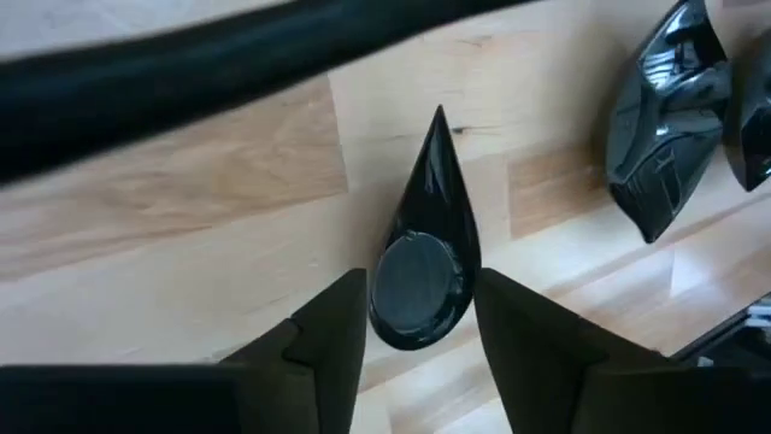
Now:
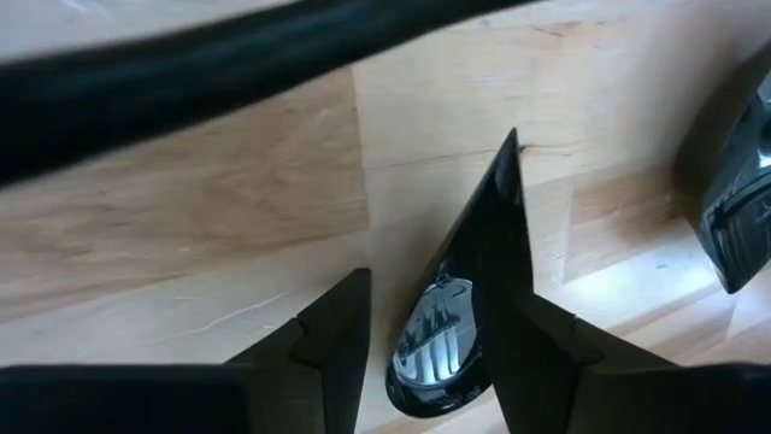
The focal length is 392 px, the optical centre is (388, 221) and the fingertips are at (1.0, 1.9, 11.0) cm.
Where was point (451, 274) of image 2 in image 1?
[414, 229]
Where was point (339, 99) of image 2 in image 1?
[320, 93]
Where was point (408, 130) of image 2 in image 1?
[372, 117]
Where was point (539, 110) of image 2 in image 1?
[470, 100]
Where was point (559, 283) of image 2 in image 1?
[509, 240]
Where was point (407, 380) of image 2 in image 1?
[387, 315]
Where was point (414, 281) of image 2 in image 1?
[386, 233]
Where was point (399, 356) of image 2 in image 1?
[377, 289]
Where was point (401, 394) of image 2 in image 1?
[384, 328]
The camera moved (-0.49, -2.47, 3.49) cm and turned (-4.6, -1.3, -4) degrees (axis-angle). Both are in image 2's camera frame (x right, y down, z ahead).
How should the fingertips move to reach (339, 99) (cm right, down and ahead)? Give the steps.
Match in image 1: (320, 93)
Lens distortion: small
Corrected for the turn = (320, 93) rotated by (4.6, 1.3, 4) degrees = (338, 53)
Disparity in y = 53 - 99 = -46 px
Pixels from centre = 53 - 221 = -168 px
Depth = (focal length * move down - pixels from centre * move ahead) / disparity = (392 * (-2.47) - (-168) * 3.49) / (-46) = (-968.24 - (-586.32)) / (-46) = -381.92 / (-46) = 8.3 cm
Right of the camera = (x - centre x) * depth / focal length = (339 - 388) * 8.3 / 392 = -1.0 cm
Down from the camera = (y - centre y) * depth / focal length = (99 - 221) * 8.3 / 392 = -2.6 cm
Offset = (right, down, depth) - fingertips = (-1.0, -2.6, 8.3) - (1.0, 1.9, 11.0) = (-2.0, -4.5, -2.7) cm
Between the fingers? no
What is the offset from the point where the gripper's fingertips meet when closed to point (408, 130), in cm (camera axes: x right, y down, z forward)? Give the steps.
Match in image 1: (372, 117)
Lens distortion: small
Corrected for the turn = (372, 117) rotated by (4.6, 1.3, 4) degrees = (389, 82)
Disparity in y = 82 - 130 = -48 px
Pixels from centre = 82 - 221 = -139 px
Depth = (focal length * move down - pixels from centre * move ahead) / disparity = (392 * (-2.47) - (-139) * 3.49) / (-48) = (-968.24 - (-485.11)) / (-48) = -483.13 / (-48) = 10.1 cm
Right of the camera = (x - centre x) * depth / focal length = (408 - 388) * 10.1 / 392 = 0.5 cm
Down from the camera = (y - centre y) * depth / focal length = (130 - 221) * 10.1 / 392 = -2.3 cm
Offset = (right, down, depth) - fingertips = (0.5, -2.3, 10.1) - (1.0, 1.9, 11.0) = (-0.5, -4.2, -0.9) cm
Between the fingers? no
